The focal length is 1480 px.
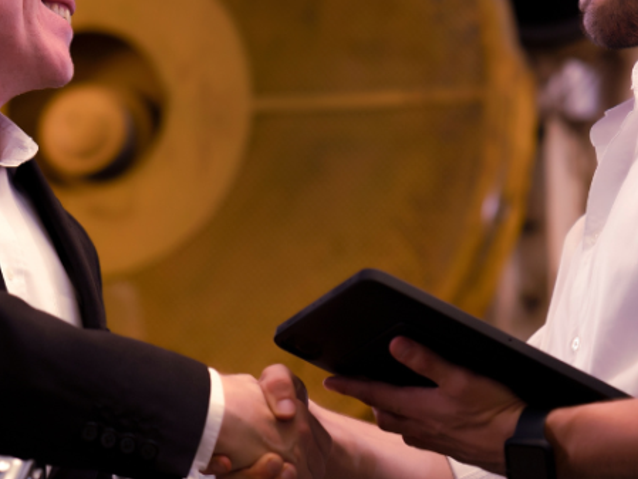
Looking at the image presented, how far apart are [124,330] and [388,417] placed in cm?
241

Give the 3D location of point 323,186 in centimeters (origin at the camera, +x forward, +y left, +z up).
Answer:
(412, -1, 15)

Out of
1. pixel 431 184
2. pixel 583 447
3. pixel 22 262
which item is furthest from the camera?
pixel 431 184

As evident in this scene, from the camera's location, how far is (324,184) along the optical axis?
13.5 feet

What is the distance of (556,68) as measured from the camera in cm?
513

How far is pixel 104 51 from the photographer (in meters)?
4.22

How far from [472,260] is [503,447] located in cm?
229

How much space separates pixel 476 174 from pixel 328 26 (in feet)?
1.98

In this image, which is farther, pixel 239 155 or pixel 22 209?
pixel 239 155

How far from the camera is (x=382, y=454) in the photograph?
2.05 m

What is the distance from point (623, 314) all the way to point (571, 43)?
3497 mm

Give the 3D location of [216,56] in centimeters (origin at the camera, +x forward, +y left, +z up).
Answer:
(419, 29, 52)

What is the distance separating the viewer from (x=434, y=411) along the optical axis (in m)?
1.76

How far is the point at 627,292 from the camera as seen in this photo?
1.74m

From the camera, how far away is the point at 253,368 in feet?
13.4

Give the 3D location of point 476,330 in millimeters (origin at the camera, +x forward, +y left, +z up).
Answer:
(1623, -172, -99)

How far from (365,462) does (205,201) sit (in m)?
2.20

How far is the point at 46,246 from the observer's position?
204 cm

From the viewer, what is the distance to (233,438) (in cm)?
173

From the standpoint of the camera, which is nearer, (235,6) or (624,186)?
(624,186)

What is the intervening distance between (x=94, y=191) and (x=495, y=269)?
1.14 metres

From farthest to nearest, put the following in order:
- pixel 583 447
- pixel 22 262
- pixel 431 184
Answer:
pixel 431 184, pixel 22 262, pixel 583 447
